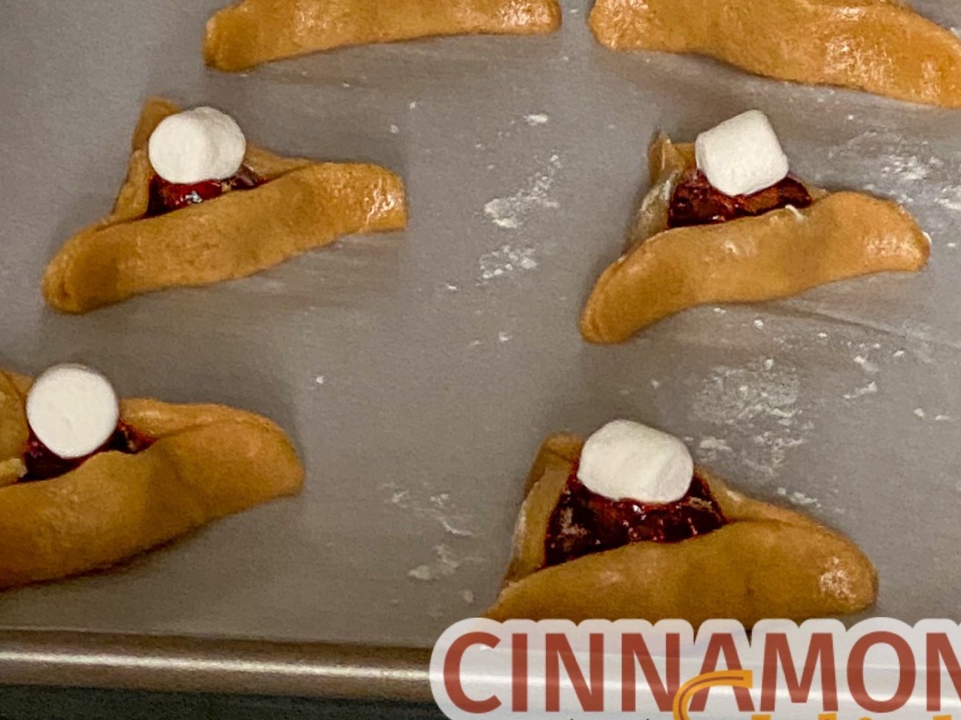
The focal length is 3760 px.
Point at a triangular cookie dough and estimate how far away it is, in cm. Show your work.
Location: (687, 567)
Edge pixels: (514, 551), (876, 574)
Size in the image = √((876 - 514)² + (574 - 551)²) = 363 px
Physical size ≈ 5.1 cm
Distance from the camera = focal length · physical size / size in the image = 3760 · 5.1 / 363 = 52.8 cm
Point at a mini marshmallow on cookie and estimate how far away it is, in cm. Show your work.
Location: (635, 464)
Edge pixels: (580, 455), (693, 474)
Size in the image = √((693 - 580)² + (474 - 455)²) = 115 px
Physical size ≈ 1.6 cm
Distance from the camera = focal length · physical size / size in the image = 3760 · 1.6 / 115 = 52.3 cm
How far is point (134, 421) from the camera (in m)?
0.547
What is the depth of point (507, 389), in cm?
56.4
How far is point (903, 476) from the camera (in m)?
0.548
